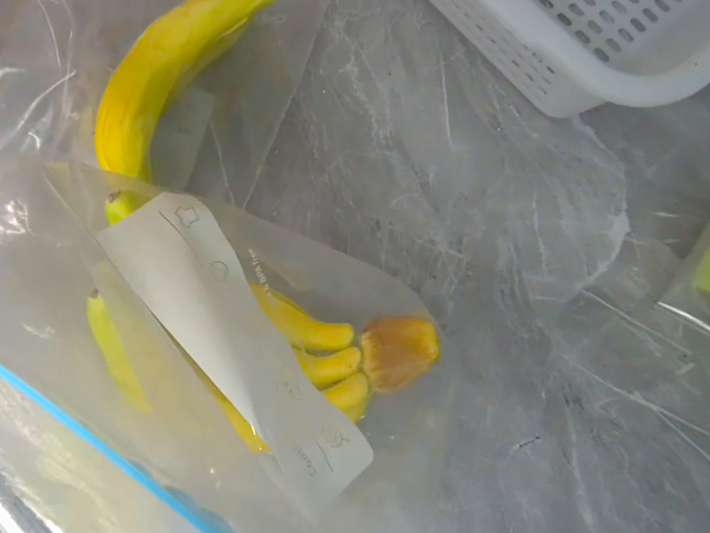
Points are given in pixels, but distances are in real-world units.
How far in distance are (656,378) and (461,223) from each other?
0.136 metres

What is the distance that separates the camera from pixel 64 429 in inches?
13.97

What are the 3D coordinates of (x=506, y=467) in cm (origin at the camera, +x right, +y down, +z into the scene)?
(8.3, 11.1, 37.7)

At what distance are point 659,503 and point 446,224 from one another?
187mm

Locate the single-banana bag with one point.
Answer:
(14, 54)

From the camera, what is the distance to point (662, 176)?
1.398ft

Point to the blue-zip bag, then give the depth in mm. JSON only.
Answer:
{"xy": [31, 485], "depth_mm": 346}

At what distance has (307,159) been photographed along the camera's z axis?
41.1cm

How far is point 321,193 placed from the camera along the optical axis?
0.406m

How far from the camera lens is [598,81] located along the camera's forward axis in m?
0.317

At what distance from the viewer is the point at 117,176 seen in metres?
0.337

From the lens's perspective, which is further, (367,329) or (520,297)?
(520,297)

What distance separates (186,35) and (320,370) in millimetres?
199

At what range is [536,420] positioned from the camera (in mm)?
385

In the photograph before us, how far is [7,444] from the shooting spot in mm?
349

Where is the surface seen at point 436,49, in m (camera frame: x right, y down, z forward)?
(0.049, -0.138, 0.437)

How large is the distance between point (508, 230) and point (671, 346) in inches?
4.23

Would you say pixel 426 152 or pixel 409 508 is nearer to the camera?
pixel 409 508

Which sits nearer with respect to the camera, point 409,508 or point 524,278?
point 409,508
